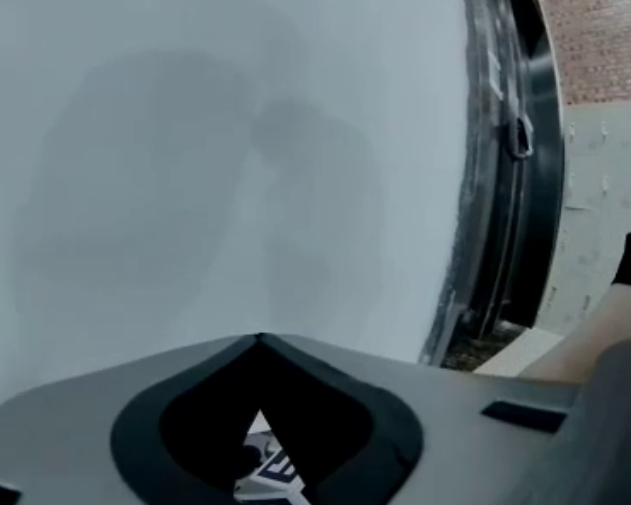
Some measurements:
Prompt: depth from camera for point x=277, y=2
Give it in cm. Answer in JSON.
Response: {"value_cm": 23.3}

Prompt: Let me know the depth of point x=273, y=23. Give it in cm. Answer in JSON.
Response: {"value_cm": 23.7}

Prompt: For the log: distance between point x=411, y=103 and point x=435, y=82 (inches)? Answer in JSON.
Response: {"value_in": 4.4}

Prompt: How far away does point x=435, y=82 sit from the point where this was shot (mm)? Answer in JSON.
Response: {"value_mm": 434}

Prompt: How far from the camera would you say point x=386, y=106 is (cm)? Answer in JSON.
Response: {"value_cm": 36.2}

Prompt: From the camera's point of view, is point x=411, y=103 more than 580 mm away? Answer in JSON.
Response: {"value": false}

